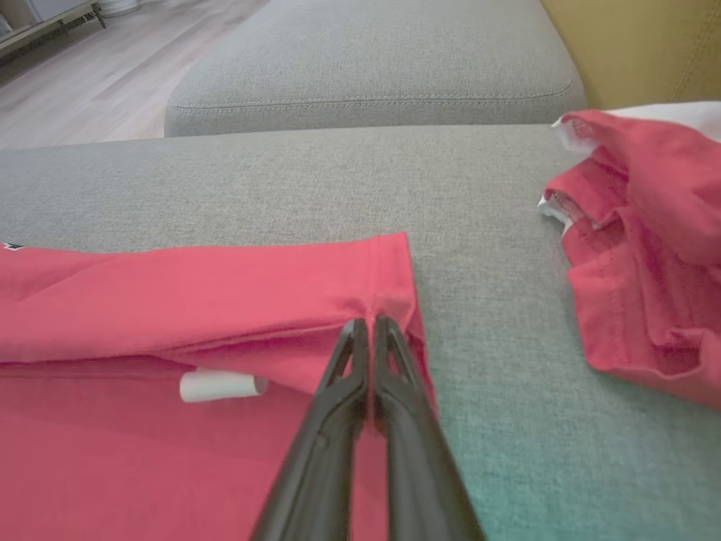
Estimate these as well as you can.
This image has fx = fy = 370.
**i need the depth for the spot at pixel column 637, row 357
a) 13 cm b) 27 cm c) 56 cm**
a) 13 cm

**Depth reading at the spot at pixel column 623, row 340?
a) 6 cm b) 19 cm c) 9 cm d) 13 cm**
d) 13 cm

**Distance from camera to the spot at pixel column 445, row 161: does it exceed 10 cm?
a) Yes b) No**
a) Yes

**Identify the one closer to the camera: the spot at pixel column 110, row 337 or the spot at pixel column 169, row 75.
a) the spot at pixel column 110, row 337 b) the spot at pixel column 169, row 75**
a) the spot at pixel column 110, row 337

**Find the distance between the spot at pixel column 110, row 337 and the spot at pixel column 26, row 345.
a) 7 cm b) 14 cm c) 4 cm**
c) 4 cm

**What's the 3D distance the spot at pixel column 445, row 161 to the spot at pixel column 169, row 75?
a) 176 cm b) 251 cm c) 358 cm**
a) 176 cm

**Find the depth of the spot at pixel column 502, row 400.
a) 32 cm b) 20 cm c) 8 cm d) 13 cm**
d) 13 cm

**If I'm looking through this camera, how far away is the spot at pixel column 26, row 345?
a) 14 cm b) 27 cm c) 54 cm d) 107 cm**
a) 14 cm

